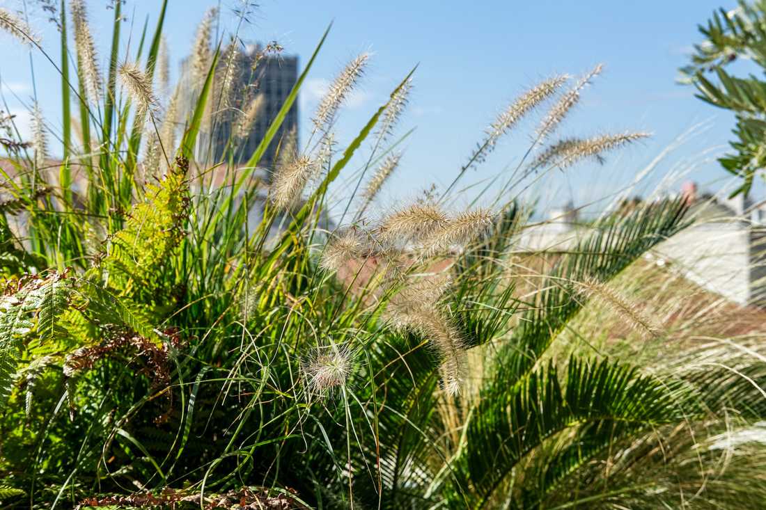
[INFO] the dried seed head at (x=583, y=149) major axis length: 4.7 inches
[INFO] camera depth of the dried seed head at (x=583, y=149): 43.5 inches
